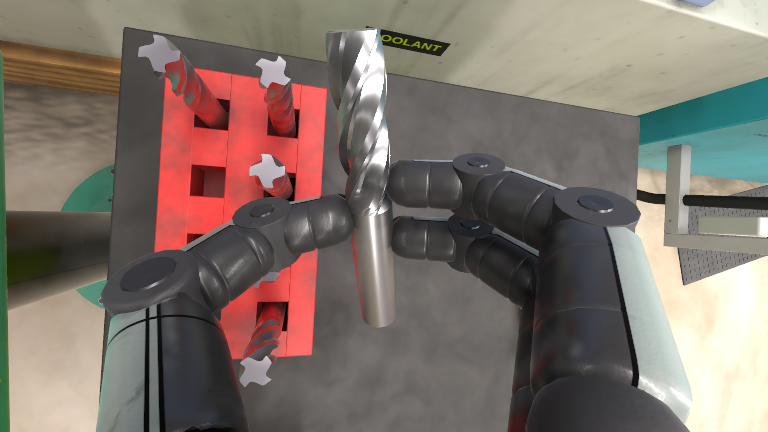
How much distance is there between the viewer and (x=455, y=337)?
0.969 ft

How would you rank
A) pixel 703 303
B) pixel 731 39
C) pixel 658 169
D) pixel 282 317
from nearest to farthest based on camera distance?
pixel 282 317, pixel 731 39, pixel 658 169, pixel 703 303

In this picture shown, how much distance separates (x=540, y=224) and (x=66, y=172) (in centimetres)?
146.8

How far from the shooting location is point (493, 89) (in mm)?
963

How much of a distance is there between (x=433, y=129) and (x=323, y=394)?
9.85 inches

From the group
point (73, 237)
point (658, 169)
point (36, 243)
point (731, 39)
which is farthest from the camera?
point (658, 169)

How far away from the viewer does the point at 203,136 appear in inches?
8.30

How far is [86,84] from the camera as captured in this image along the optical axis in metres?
0.994

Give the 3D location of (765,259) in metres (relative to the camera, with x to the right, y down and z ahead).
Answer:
(2.325, 0.265, 1.920)

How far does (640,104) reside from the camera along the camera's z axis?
1.016 meters

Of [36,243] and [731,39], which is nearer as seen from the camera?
[36,243]

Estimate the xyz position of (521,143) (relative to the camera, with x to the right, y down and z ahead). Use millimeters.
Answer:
(137, -72, 313)

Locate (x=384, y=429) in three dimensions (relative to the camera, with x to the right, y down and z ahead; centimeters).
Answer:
(0.0, 18.9, 27.8)

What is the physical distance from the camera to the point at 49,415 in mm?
1036

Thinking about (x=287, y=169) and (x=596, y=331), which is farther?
(x=287, y=169)

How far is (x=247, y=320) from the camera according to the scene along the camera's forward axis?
0.218 m

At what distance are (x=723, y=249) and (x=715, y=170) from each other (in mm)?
880

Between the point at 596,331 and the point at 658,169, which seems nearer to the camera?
the point at 596,331

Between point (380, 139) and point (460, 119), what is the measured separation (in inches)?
8.85

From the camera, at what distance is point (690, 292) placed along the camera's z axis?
5.782 ft

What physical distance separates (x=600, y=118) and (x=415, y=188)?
0.341 metres

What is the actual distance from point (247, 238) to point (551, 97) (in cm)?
113.8

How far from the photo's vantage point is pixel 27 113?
1.020 metres
